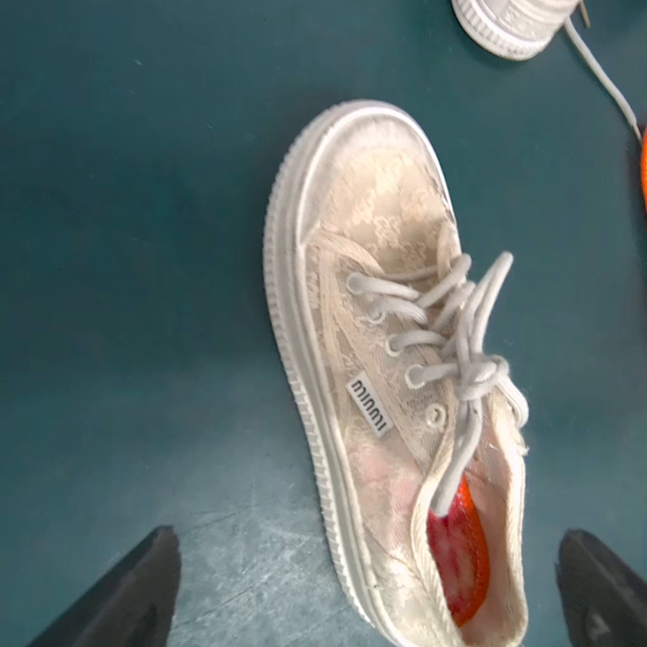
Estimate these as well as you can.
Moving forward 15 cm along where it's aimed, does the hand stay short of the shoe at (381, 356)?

no

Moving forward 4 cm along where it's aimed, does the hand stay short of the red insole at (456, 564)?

yes

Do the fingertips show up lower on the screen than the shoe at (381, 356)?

yes

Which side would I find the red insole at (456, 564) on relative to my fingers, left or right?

right

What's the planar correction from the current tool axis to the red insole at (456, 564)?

right 3.7 cm and down 8.6 cm

